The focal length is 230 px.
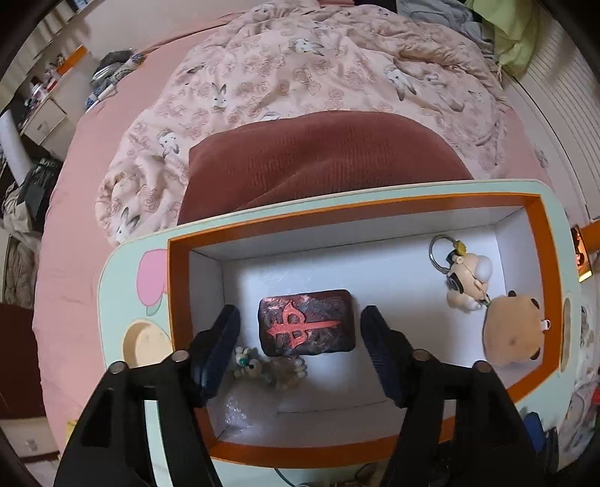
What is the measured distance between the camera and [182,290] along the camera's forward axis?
11.1 cm

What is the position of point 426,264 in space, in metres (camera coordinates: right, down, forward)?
(0.095, 0.010, 0.153)

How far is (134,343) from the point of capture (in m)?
0.177

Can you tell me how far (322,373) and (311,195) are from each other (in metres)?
0.136

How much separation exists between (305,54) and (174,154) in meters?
0.330

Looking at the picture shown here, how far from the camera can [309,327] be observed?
12.7 centimetres

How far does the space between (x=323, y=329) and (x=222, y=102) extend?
1.509 ft

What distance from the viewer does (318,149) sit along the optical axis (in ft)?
0.625

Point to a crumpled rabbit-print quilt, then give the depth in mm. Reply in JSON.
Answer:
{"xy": [300, 71], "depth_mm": 329}

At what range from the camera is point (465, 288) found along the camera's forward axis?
0.405ft

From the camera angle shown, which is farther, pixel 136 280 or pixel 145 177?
pixel 145 177

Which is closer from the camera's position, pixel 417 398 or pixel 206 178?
pixel 417 398

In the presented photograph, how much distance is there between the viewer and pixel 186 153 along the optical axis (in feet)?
1.319

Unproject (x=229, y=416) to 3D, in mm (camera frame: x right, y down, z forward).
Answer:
(-43, 102, 110)

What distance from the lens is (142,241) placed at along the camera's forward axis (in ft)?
0.622

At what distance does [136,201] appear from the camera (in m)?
0.315

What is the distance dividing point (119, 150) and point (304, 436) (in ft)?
1.930

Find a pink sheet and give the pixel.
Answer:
(71, 210)

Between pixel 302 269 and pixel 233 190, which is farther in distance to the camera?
pixel 233 190
